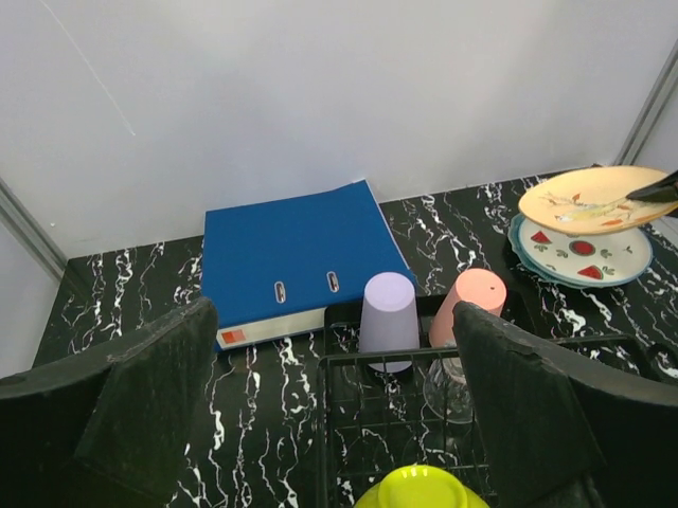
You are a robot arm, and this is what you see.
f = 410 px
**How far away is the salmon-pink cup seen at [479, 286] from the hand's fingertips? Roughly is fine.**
389mm.

